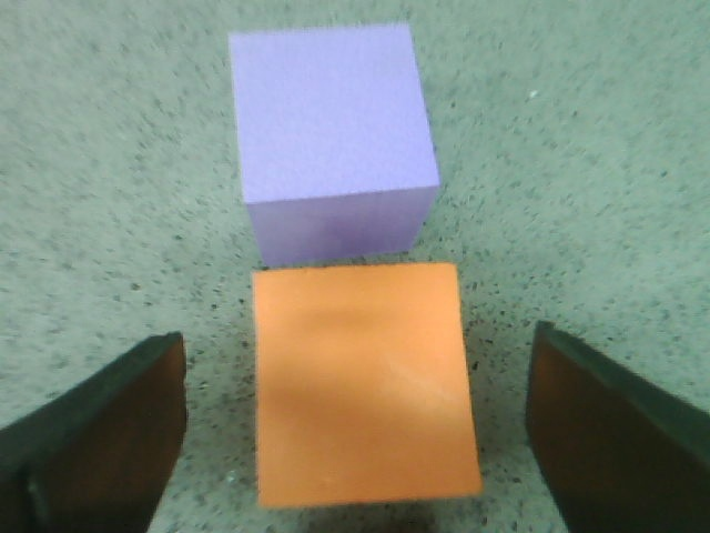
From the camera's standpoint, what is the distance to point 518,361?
8.22 inches

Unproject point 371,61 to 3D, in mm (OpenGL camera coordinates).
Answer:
(5, 59, -180)

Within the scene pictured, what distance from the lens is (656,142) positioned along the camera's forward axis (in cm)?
24.7

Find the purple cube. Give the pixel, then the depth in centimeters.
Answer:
[330,138], 17.0 centimeters

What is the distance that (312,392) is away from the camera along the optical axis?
14.4 cm

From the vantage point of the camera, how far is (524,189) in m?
0.235

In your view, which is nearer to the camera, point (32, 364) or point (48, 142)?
point (32, 364)

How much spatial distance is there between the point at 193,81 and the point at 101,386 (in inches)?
7.51

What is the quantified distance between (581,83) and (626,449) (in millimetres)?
216

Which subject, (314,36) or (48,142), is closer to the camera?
(314,36)

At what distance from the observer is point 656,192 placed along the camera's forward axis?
0.238 m

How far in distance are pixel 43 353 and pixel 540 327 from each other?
179 mm

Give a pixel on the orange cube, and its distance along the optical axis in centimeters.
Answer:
[361,382], 14.6 centimeters

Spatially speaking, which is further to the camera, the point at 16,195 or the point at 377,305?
the point at 16,195

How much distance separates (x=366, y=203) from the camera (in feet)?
0.567

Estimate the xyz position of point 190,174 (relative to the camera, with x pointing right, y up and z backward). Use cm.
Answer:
(-6.9, 2.8, -22.8)

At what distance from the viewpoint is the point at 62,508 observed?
0.067m

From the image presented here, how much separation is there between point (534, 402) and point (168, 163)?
18.0 centimetres

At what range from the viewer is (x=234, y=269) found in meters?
0.215
